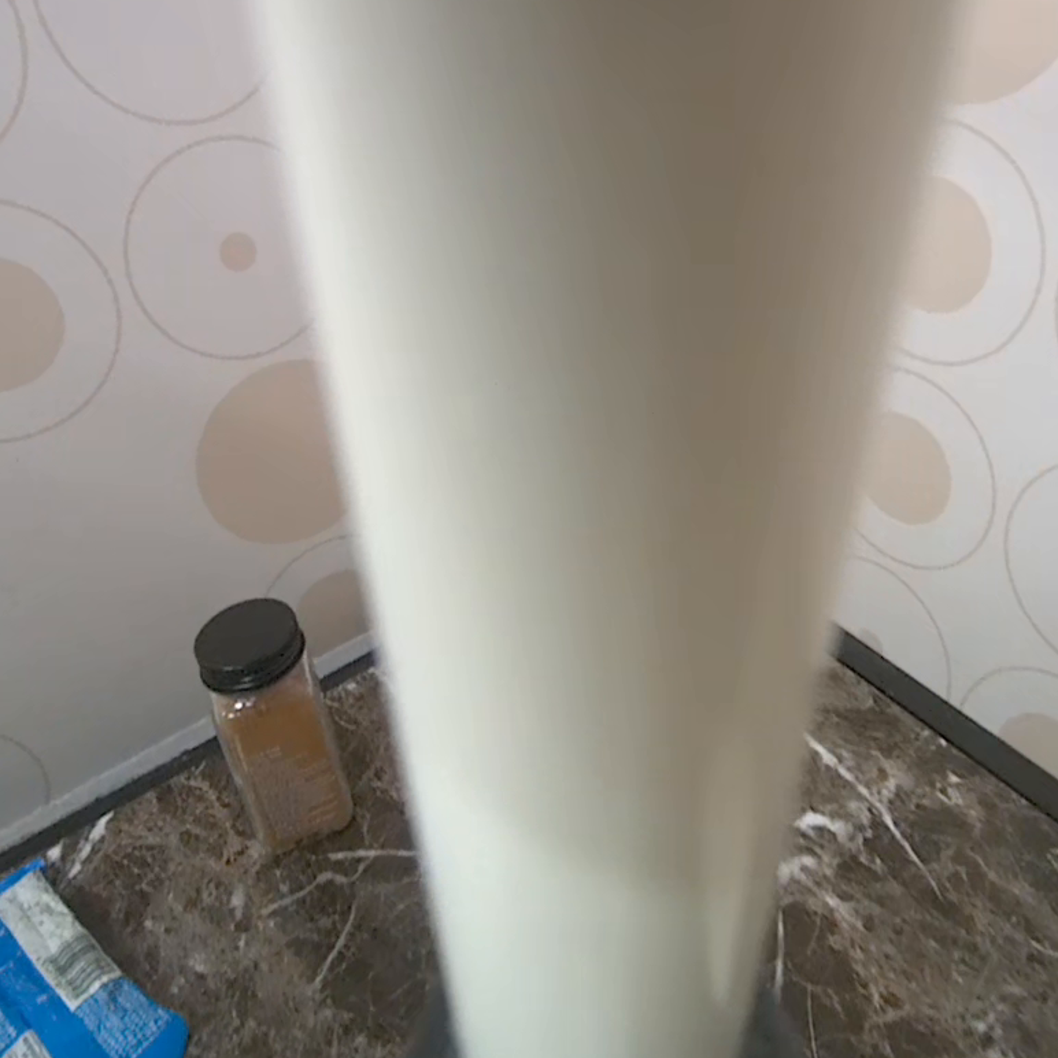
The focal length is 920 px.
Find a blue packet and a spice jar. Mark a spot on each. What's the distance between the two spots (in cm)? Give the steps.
Blue packet: pixel (69, 1046), depth ≈ 34.8 cm
Spice jar: pixel (251, 647), depth ≈ 38.0 cm
Difference in the image plane ≈ 14.6 cm
Depth difference = 38.0 − 34.8 = 3.2 cm
Total distance = √(difference in the image plane² + depth difference²) = √(14.6² + 3.2²) = 14.9 cm
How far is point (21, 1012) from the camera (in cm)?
36.0
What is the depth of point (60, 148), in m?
0.40
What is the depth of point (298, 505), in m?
0.54
